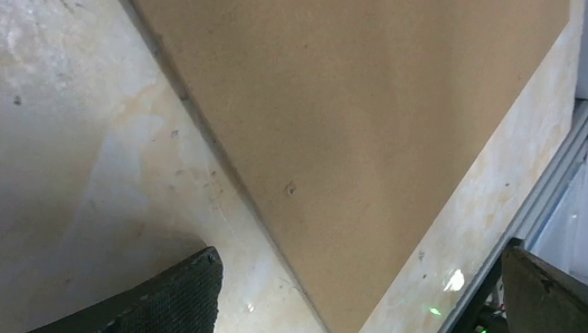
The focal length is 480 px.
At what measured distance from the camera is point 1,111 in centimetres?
10.6

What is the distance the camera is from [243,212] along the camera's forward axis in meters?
0.159

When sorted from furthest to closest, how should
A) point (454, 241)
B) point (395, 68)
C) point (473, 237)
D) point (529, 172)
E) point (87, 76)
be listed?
point (529, 172), point (473, 237), point (454, 241), point (395, 68), point (87, 76)

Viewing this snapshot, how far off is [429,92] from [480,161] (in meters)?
0.093

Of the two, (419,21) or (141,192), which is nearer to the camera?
(141,192)

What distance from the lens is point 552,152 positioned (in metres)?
0.427

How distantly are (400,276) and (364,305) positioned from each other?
0.034 meters

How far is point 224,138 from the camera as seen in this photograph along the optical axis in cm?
14.6

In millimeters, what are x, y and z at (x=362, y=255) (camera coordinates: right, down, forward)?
(32, 41, 219)

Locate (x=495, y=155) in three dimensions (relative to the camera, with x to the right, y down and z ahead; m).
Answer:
(0.138, -0.008, 0.315)

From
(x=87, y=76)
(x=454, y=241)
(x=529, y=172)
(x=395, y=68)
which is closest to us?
(x=87, y=76)

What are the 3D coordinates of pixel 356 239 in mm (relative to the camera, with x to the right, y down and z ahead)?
(28, 33, 211)

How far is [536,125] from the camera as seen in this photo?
0.368 m

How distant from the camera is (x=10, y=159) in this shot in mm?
109

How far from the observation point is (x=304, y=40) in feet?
0.524

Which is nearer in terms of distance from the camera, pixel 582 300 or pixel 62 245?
pixel 582 300

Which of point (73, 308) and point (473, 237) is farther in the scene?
point (473, 237)

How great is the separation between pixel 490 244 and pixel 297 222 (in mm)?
234

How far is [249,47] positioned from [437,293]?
221mm

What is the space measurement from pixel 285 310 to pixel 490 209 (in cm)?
20.8

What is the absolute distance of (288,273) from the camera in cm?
18.4

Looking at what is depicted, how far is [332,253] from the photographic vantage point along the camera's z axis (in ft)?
0.660

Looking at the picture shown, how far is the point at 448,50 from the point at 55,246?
0.188m
